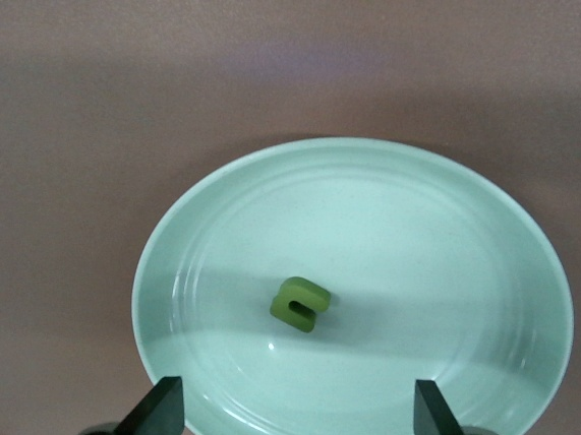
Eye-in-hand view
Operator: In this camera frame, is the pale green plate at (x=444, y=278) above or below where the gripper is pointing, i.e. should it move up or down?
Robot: The answer is up.
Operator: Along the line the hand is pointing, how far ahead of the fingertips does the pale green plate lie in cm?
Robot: Around 2.5 centimetres to go.
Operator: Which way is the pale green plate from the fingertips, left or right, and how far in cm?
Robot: 6.5 centimetres right.
